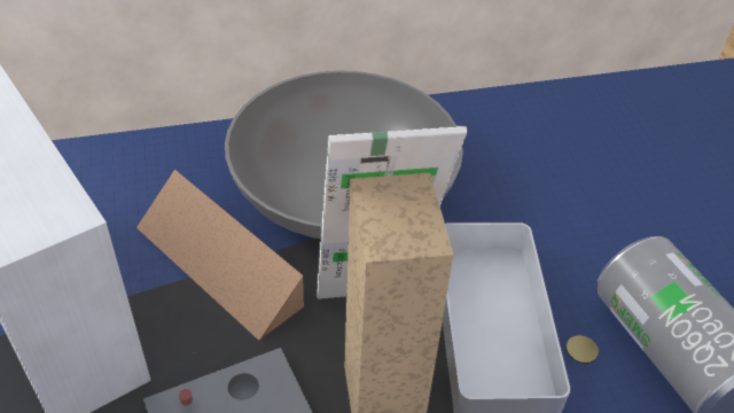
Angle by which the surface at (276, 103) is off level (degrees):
65 degrees
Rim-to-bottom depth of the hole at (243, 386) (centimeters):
1.0cm
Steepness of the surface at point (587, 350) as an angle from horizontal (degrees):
0 degrees
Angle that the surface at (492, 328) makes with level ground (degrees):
0 degrees
